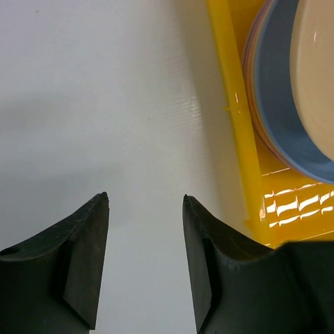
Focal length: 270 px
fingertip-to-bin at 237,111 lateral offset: 7.1 cm right.
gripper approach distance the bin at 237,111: 9.6 cm.
